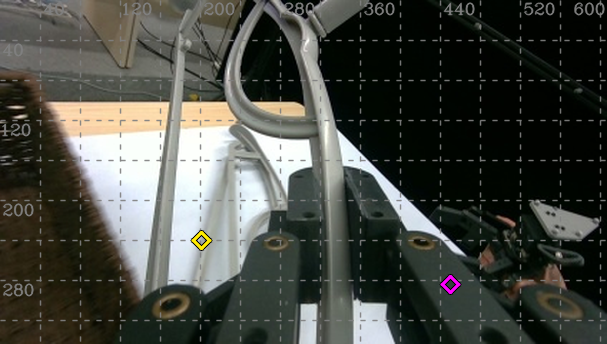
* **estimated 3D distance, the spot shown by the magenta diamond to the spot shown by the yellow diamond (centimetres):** 36.0
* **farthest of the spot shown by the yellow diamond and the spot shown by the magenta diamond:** spot shown by the yellow diamond
